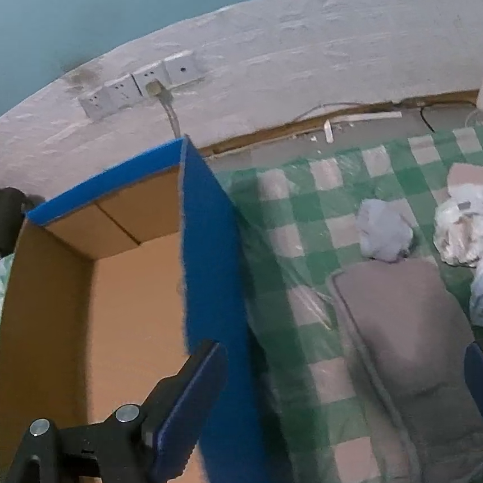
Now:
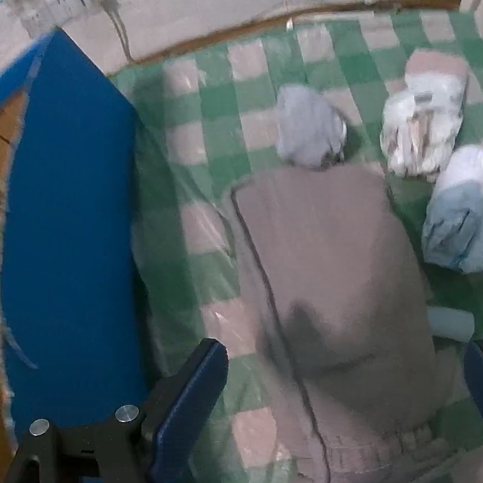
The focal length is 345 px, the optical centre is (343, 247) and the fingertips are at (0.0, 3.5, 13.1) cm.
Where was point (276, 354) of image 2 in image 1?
[378, 390]
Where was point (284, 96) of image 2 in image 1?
[367, 209]
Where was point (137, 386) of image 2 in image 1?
[254, 428]
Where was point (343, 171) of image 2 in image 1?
[409, 262]
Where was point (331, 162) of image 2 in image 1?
[401, 256]
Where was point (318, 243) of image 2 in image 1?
[399, 313]
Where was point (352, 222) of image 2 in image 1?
[422, 298]
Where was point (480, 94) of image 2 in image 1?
out of view
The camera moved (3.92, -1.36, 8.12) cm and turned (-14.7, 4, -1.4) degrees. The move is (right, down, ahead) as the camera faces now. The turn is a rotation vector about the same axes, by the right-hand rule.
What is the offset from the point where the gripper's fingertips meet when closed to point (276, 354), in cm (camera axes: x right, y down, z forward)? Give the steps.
Match in image 1: (378, 390)
Lens distortion: small
Without the rotation = (378, 390) rotated by (14.7, -4, 1.4) degrees = (350, 294)
Parallax in x = 350 - 276 = 74 px
Pixels from centre = 350 - 343 = 7 px
Depth = (focal length * move right - pixels from centre * move ahead) / parallax = (345 * 3.92 - 7 * 8.12) / 74 = (1352.4 - 56.84) / 74 = 1295.56 / 74 = 17.5 cm
Right of the camera ≈ -3.5 cm
Down from the camera ≈ 5.6 cm
From the fingertips = (right, down, depth) - fingertips = (-3.5, 5.6, 17.5) - (0.0, 3.5, 13.1) = (-3.5, 2.1, 4.4) cm
Between the fingers? no
